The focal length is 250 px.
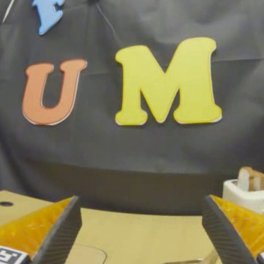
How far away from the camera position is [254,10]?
2.181 feet

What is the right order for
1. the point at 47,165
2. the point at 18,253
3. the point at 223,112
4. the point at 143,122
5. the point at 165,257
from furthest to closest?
the point at 47,165 → the point at 143,122 → the point at 223,112 → the point at 165,257 → the point at 18,253

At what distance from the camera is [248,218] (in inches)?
4.52

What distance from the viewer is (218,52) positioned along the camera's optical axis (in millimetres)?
715

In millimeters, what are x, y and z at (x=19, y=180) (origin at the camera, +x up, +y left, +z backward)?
(-264, 518, -1037)

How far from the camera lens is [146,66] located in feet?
2.70

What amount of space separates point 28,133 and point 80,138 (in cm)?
27.8

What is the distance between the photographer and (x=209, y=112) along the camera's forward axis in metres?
0.72

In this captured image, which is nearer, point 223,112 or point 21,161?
point 223,112

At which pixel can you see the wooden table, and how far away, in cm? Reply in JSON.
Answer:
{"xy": [142, 245], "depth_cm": 54.6}

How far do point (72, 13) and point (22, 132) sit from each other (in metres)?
0.68

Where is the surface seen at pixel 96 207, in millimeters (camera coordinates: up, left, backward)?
(-317, 129, -862)

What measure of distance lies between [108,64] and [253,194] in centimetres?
71.5

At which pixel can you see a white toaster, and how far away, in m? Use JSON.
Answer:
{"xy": [259, 197], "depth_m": 0.450}

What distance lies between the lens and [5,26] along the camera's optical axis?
1233 millimetres

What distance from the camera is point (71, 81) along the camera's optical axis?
3.171 feet

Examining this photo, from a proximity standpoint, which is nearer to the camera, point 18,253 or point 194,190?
point 18,253

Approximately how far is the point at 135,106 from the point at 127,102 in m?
0.04

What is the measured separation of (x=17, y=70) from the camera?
112.3cm
